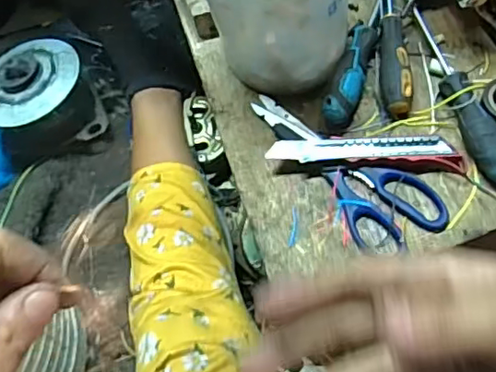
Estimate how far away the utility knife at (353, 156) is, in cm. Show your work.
Opposite edges: (264, 155), (462, 155)
Actual size parallel to the image plane ~ 18.4 cm
Size in pixels = 462 - 264 = 198 px
Focal length ~ 580 px
Depth = focal length * actual size / size in pixels = 580 * 18.4 / 198 = 53.9 cm
